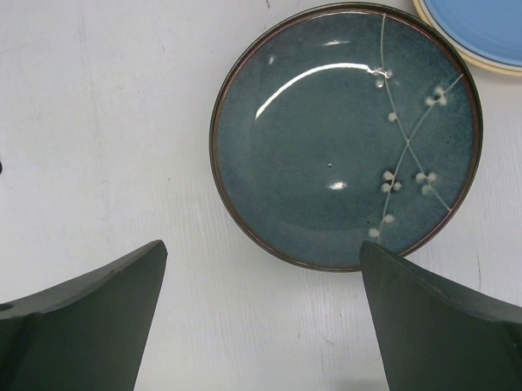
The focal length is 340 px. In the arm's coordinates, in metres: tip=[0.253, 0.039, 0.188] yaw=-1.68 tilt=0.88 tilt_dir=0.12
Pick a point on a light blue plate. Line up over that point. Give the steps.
Light blue plate: at (496, 29)
Going straight down, the gripper lands at: (307, 225)
Error right in the picture ≈ 0.144 m
Error up in the picture ≈ 0.154 m
Picture right, in the arm's axes = (cos(yaw), sin(yaw)) = (cos(-1.68), sin(-1.68)) = (-0.109, -0.994)
Picture up, in the arm's axes = (-sin(yaw), cos(yaw)) = (0.994, -0.109)
Move = error right × picture right + error up × picture up = 0.144 × (-0.109, -0.994) + 0.154 × (0.994, -0.109) = (0.137, -0.160) m
Goal = tip + move = (0.253, 0.039) + (0.137, -0.160) = (0.390, -0.121) m
Length of the move = √(0.137² + (-0.160)²) = 0.211 m
Lined up before the move (within 0.02 m)? 0.211 ≥ 0.02, so no
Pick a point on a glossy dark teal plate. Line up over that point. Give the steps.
Glossy dark teal plate: at (346, 128)
Going straight down, the gripper lands at: (307, 225)
Error right in the picture ≈ 0.033 m
Error up in the picture ≈ 0.084 m
Picture right, in the arm's axes = (cos(yaw), sin(yaw)) = (cos(-1.68), sin(-1.68)) = (-0.109, -0.994)
Picture up, in the arm's axes = (-sin(yaw), cos(yaw)) = (0.994, -0.109)
Move = error right × picture right + error up × picture up = 0.033 × (-0.109, -0.994) + 0.084 × (0.994, -0.109) = (0.080, -0.042) m
Goal = tip + move = (0.253, 0.039) + (0.080, -0.042) = (0.333, -0.003) m
Length of the move = √(0.080² + (-0.042)²) = 0.090 m
Lined up before the move (within 0.02 m)? 0.090 ≥ 0.02, so no
